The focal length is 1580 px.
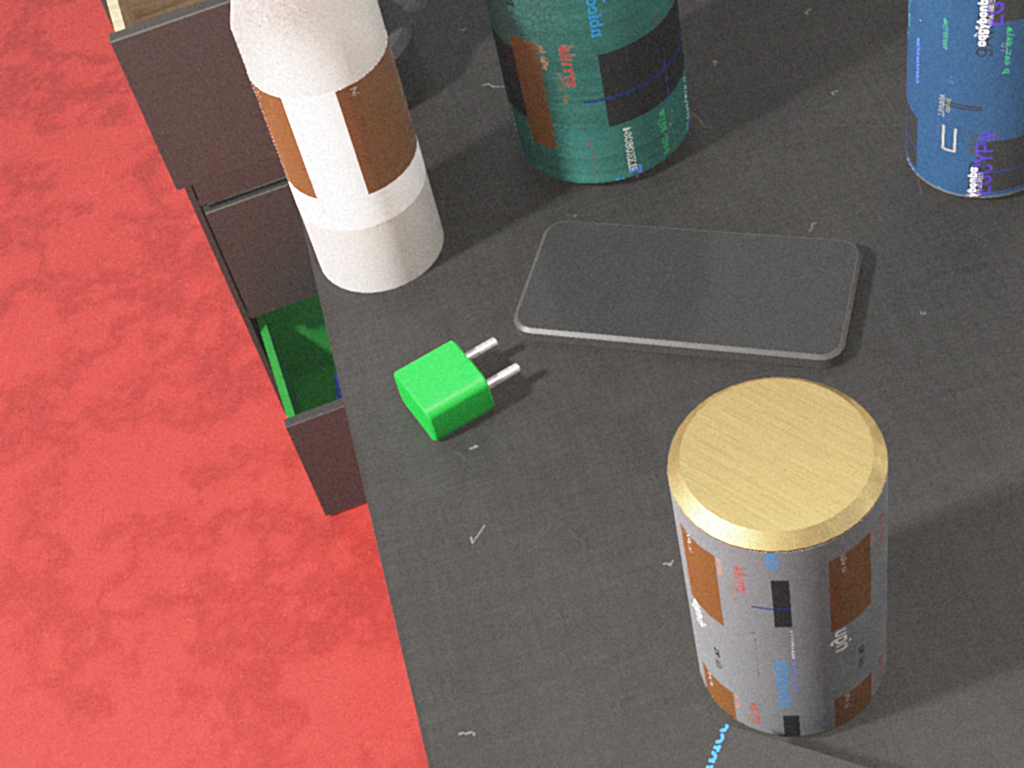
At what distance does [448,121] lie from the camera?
79.7cm

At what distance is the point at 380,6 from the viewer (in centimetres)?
81.1

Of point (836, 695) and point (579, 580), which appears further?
point (579, 580)

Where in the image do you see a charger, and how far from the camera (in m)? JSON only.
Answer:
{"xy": [449, 387], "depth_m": 0.653}

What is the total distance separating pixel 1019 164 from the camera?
0.680 m

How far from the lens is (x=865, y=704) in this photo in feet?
1.791

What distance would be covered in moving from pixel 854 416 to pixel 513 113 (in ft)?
1.023

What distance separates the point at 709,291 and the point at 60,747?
1.087 metres

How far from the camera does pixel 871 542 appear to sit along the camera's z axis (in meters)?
0.477

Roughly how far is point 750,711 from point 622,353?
0.618ft

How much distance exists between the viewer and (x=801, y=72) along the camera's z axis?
774 mm

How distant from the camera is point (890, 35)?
0.781 m

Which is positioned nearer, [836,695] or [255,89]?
[836,695]

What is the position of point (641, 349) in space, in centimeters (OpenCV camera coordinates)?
(5.5, -1.5, 67.3)

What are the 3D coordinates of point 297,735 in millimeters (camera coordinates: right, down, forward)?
(-204, 335, 1509)

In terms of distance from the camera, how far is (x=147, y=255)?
6.535ft

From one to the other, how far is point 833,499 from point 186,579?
4.189 feet

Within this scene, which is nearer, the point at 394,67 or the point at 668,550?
the point at 668,550
